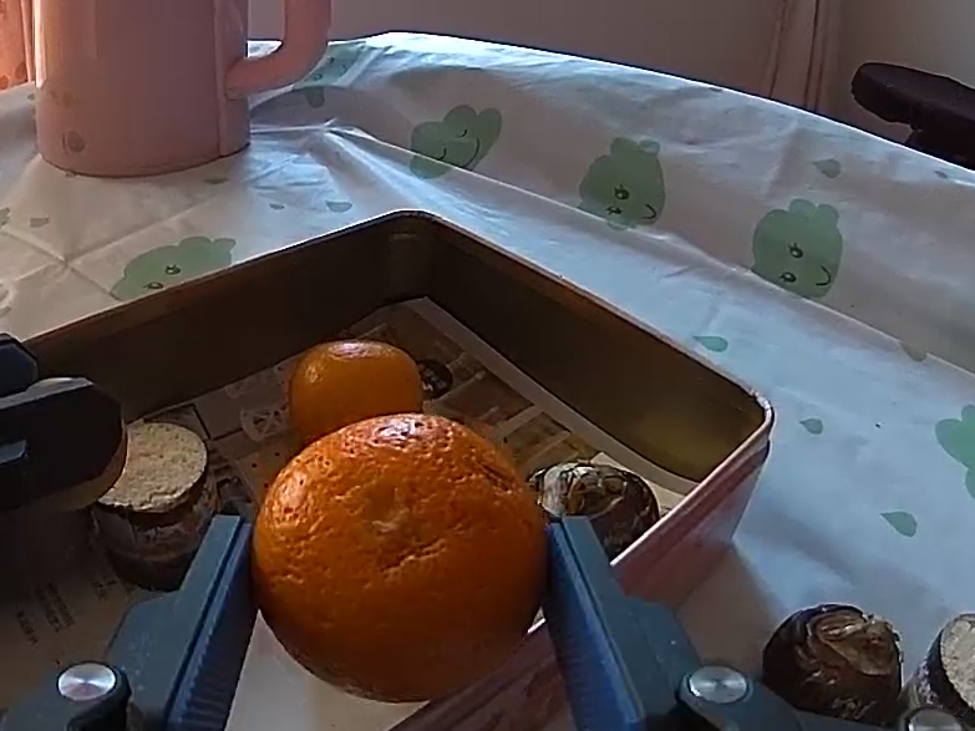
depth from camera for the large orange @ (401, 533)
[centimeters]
10.2 centimeters.

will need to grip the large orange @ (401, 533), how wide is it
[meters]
0.043 meters.

